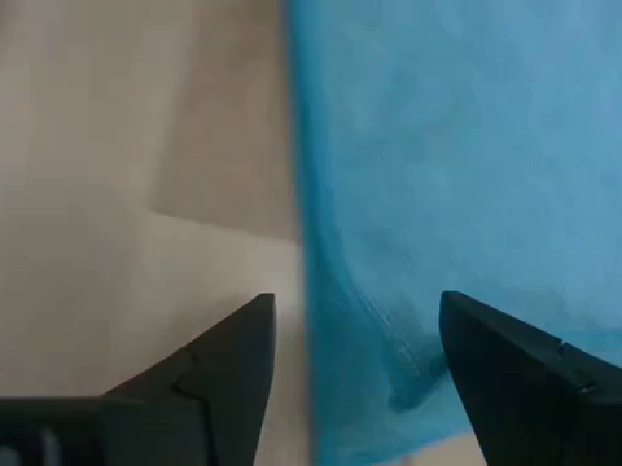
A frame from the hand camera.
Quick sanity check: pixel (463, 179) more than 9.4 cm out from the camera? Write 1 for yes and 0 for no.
1

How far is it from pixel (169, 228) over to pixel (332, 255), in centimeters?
4.8 cm

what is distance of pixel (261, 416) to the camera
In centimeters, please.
8.9 cm

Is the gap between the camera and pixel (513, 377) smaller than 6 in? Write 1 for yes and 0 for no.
1

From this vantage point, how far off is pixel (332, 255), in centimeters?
12.9 cm

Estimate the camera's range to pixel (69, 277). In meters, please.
0.105 m

